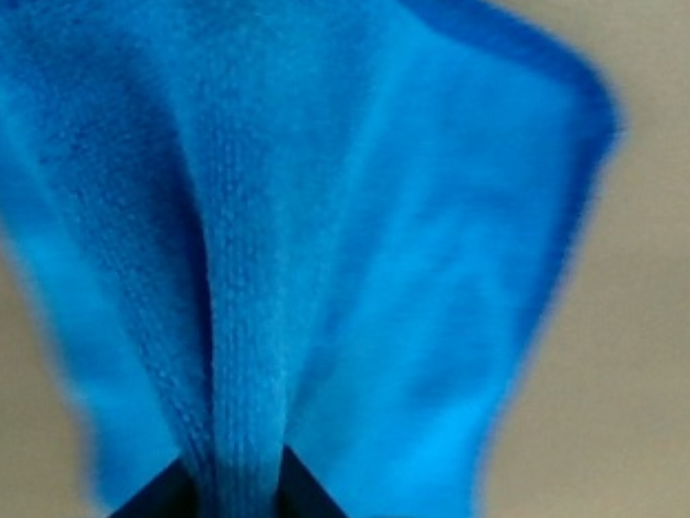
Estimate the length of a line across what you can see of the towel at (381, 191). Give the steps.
Physical size ≈ 15.7 cm
Opposite edges: (53, 353), (603, 82)
Size in pixels = √((603 − 53)² + (353 − 82)²) = 613 px
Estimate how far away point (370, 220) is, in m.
0.195
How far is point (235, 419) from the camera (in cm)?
13.5
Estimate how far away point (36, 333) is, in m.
0.237
